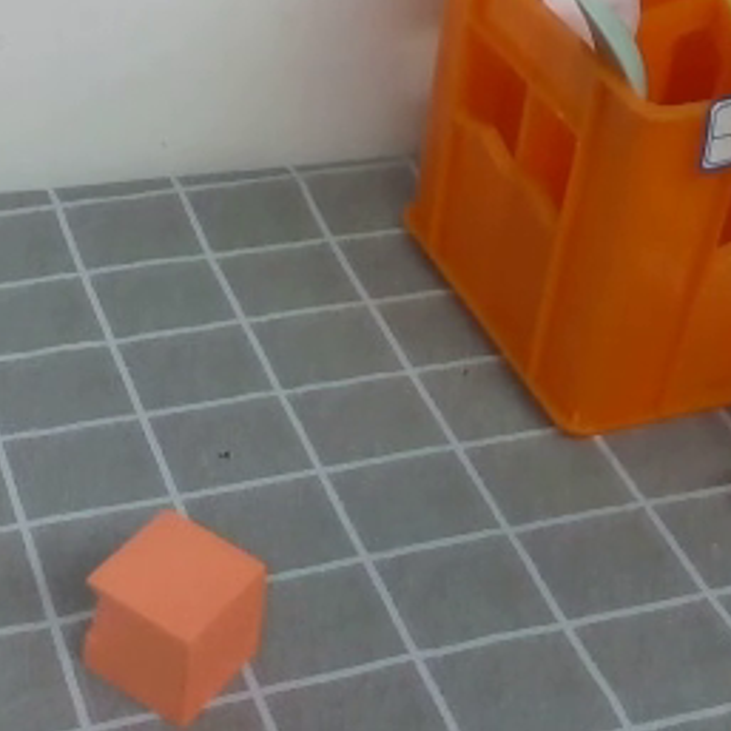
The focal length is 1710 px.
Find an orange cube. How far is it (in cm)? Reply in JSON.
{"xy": [183, 595], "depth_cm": 47.2}
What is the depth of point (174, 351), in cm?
61.3
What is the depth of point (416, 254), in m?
0.670
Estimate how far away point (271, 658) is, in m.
0.505
